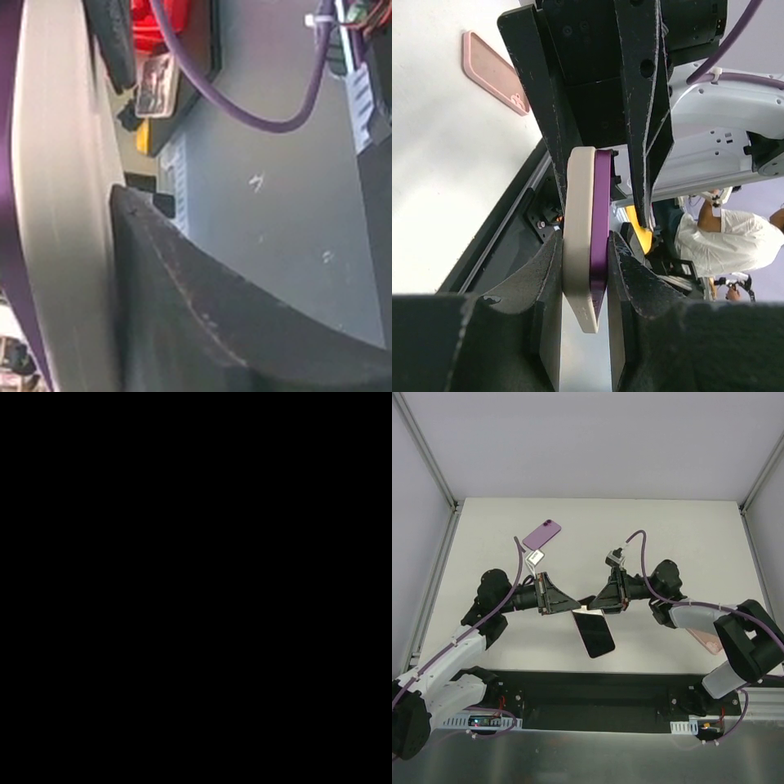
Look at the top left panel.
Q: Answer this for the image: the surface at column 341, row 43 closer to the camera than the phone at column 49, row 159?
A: Nope
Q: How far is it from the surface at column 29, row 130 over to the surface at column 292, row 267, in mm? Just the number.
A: 465
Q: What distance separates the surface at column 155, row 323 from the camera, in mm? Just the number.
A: 97
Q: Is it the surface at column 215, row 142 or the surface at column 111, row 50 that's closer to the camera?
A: surface at column 111, row 50
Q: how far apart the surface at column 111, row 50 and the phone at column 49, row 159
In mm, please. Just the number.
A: 31
